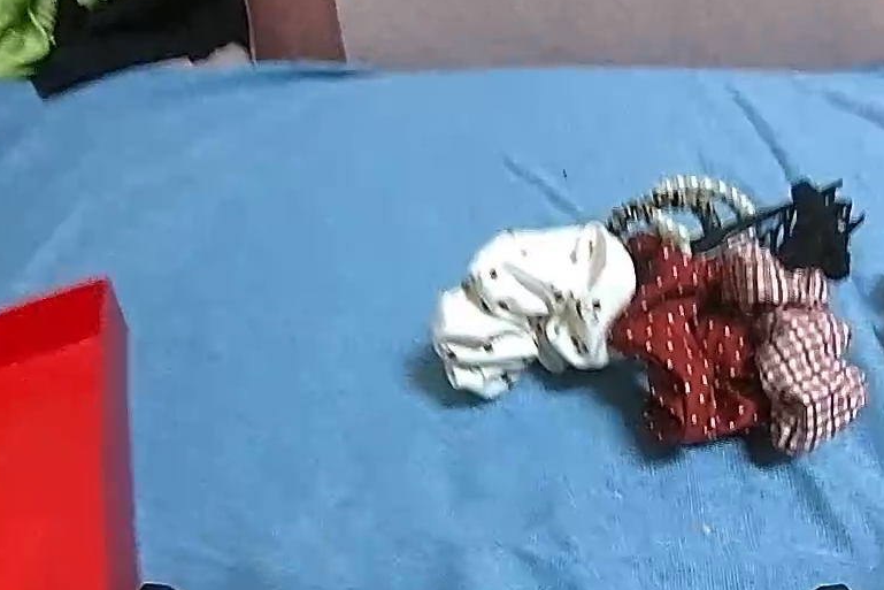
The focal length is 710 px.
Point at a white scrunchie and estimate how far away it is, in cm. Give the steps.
Pixel: (531, 308)
Opposite edges: (431, 334), (635, 276)
Size in pixels = √((635 - 431)² + (334 - 276)²) = 212 px
Actual size ≈ 8.0 cm
Depth = focal length × actual size / size in pixels = 710 × 8.0 / 212 = 26.8 cm
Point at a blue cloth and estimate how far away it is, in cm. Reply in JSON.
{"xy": [502, 535], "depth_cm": 24.6}
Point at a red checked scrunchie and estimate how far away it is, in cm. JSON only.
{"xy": [808, 360], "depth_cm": 24.5}
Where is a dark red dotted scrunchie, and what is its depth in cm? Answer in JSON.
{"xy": [685, 342], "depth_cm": 25.7}
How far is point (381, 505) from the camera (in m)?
0.257
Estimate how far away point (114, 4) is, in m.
0.563
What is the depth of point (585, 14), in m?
0.568
